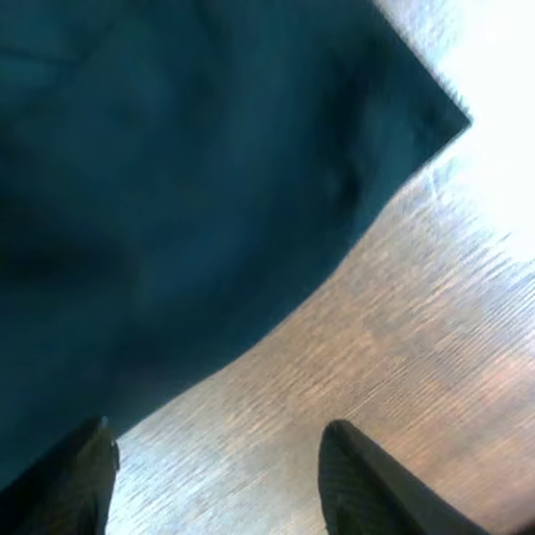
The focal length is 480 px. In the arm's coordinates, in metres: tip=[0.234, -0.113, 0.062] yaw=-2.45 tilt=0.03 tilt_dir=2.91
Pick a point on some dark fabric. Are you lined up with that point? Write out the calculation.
Dark fabric: pixel (66, 183)
Spot straight below the gripper: (212, 277)
Gap right in the picture ≈ -0.044 m
Gap up in the picture ≈ 0.032 m
Picture right, in the arm's axes = (cos(yaw), sin(yaw)) = (cos(-2.45), sin(-2.45)) = (-0.770, -0.638)
Picture up, in the arm's axes = (-sin(yaw), cos(yaw)) = (0.638, -0.770)
Move = gap right * picture right + gap up * picture up = -0.044 * (-0.770, -0.638) + 0.032 * (0.638, -0.770) = (0.054, 0.003) m
Target = tip + move = (0.234, -0.113) + (0.054, 0.003) = (0.288, -0.110) m
Length of the move = sqrt(0.054^2 + 0.003^2) = 0.054 m
Lined up (within 0.02 m)? 0.054 >= 0.02, so no
